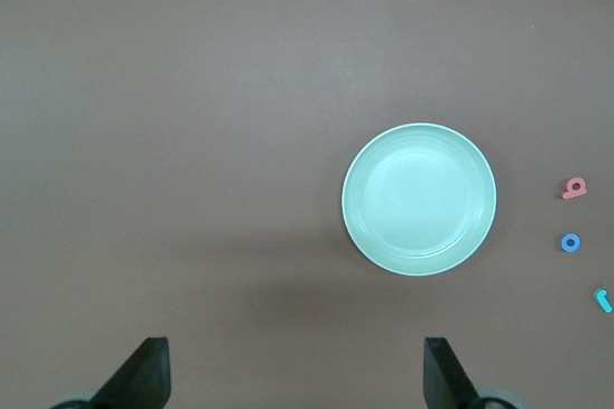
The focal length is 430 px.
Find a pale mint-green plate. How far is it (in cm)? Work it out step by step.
Location: (418, 195)
Opposite edges: (342, 199), (495, 199)
Apparent size = 495 − 342 = 153 px
Physical size ≈ 19.6 cm
Distance from the camera = focal length × physical size ÷ apparent size = 430 × 19.6 ÷ 153 = 55.1 cm
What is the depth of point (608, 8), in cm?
54.8
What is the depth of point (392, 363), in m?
0.60
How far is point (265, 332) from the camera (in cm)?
59.3
